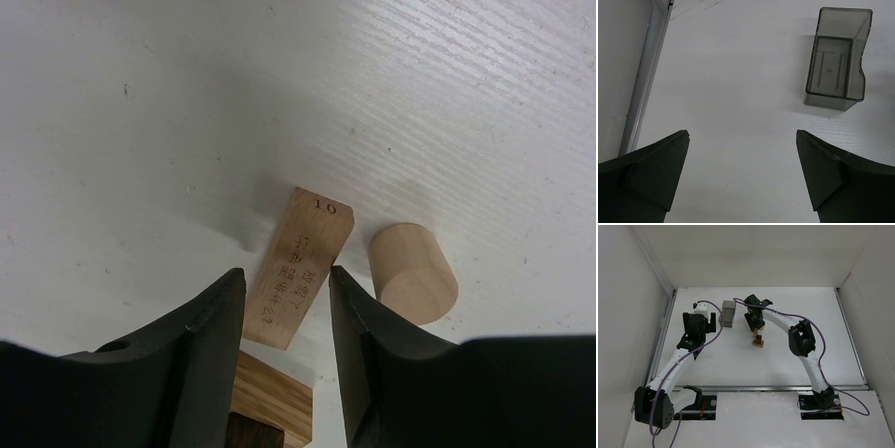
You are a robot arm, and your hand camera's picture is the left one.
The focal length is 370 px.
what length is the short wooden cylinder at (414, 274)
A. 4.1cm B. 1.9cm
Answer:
A
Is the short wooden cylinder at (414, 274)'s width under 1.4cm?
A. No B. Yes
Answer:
A
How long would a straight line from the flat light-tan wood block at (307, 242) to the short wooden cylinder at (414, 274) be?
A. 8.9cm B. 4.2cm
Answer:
B
